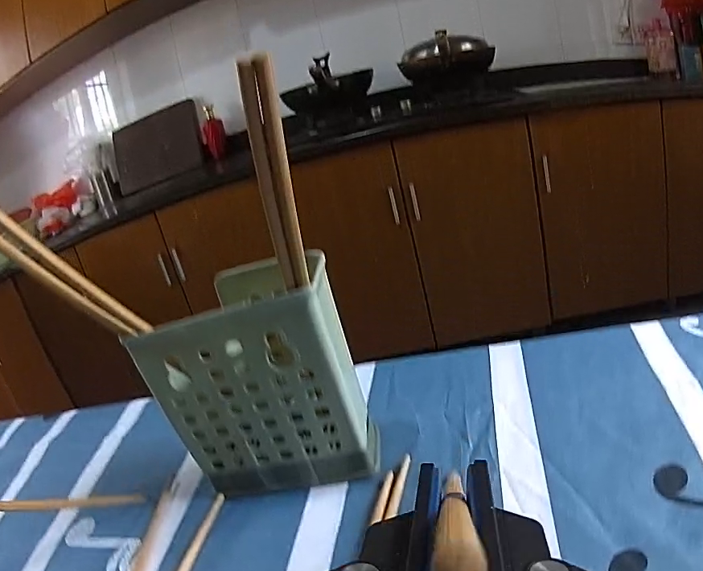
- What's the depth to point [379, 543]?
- 8cm
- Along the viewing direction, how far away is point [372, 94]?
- 177cm
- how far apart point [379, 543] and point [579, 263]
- 149cm
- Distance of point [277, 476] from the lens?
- 33cm
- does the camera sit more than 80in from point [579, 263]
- no
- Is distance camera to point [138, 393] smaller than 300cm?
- yes
